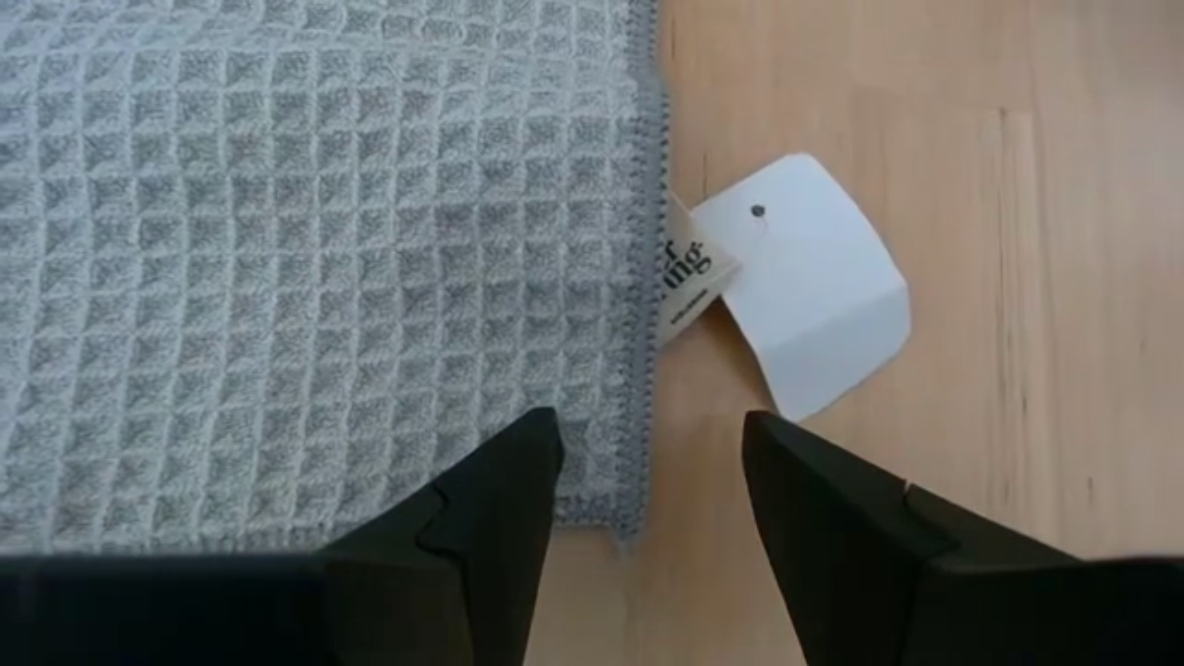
The true width of the white tag at (816, 296) is three centimetres.
The distance from the white tag at (816, 296) to the grey-blue waffle-weave towel at (335, 187) is nine centimetres.
